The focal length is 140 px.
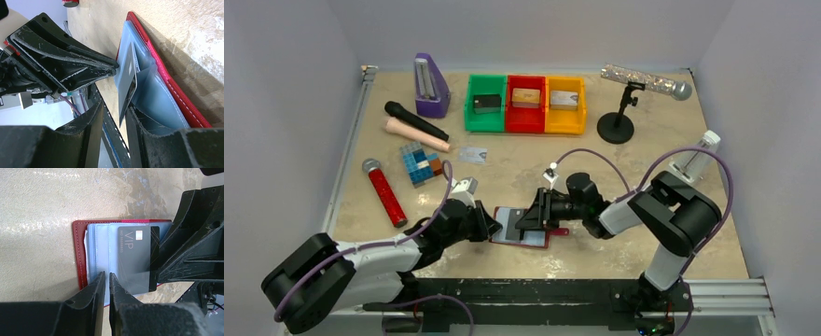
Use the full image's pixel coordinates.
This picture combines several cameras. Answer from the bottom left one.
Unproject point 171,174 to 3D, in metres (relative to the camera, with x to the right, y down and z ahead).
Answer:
(0.110, -0.151, 0.257)

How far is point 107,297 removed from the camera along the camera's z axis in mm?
159

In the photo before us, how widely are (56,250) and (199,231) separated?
147 millimetres

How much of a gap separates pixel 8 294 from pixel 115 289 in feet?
0.282

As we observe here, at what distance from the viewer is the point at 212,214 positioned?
0.139 m

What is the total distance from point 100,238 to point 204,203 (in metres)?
0.137

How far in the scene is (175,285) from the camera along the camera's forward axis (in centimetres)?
28.5

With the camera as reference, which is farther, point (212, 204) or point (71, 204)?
point (212, 204)

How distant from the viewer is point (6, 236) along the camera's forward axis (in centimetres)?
10.5

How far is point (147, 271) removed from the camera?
0.171m

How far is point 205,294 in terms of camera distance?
37.4cm

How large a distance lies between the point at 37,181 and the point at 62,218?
0.036 metres

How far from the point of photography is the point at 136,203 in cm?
19.8

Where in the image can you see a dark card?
[138, 257]

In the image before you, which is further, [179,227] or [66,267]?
[179,227]

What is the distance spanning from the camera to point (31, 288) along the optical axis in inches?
4.62

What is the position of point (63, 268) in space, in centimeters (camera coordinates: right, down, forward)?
(-5.0, 1.5, 13.4)

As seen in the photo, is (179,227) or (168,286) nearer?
(179,227)
